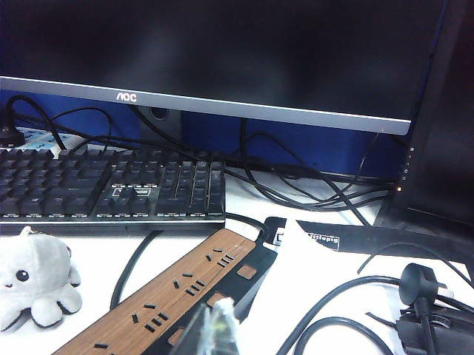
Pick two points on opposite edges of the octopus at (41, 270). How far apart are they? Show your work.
True size ≈ 7.3 cm
Endpoints: (41, 233), (41, 327)
Size in the image = 327 − 233 = 94 px
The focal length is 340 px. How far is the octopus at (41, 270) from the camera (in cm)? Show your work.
Depth = focal length × true size / size in the image = 340 × 7.3 / 94 = 26.4 cm
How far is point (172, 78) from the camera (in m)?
0.372
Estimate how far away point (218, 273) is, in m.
0.293
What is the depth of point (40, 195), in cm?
37.3
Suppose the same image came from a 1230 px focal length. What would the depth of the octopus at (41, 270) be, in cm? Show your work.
Depth = focal length × true size / size in the image = 1230 × 7.3 / 94 = 95.5 cm
